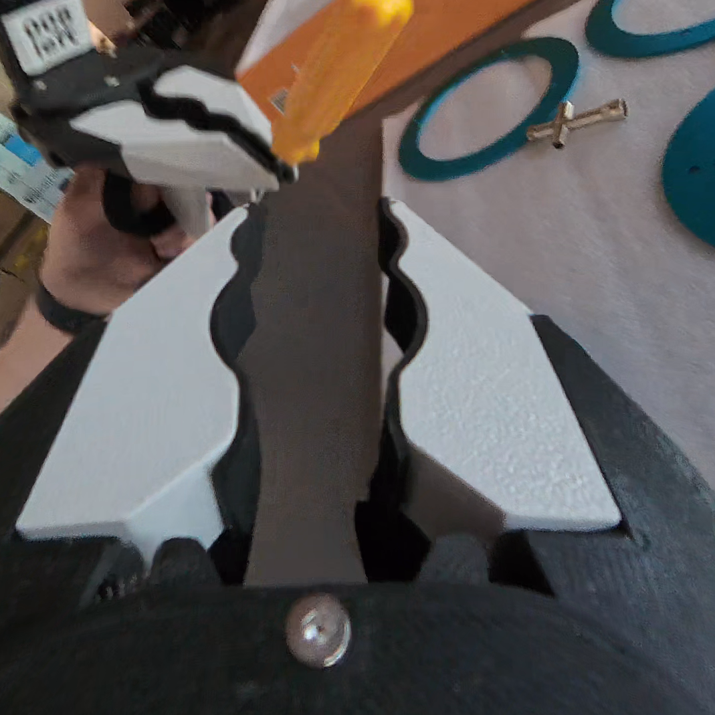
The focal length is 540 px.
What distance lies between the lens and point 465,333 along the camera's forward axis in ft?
0.304

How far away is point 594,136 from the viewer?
0.247m

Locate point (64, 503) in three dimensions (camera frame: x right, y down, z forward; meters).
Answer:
(-0.036, 0.017, 0.068)

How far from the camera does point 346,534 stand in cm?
22.5

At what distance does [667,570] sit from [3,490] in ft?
0.254

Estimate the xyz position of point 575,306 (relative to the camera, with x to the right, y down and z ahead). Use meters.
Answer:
(0.082, -0.022, 0.209)

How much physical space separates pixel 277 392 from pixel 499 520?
236 millimetres

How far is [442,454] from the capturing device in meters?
0.075

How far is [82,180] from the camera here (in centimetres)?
26.7

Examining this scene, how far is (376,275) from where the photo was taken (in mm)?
297

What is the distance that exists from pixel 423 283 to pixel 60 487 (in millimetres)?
67

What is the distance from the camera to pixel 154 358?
86 mm

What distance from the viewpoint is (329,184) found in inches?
15.44

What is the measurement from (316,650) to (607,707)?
26mm

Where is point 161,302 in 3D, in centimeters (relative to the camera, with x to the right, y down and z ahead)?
(-3.6, -1.1, 9.6)

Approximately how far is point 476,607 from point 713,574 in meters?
0.028

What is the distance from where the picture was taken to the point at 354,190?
365 mm
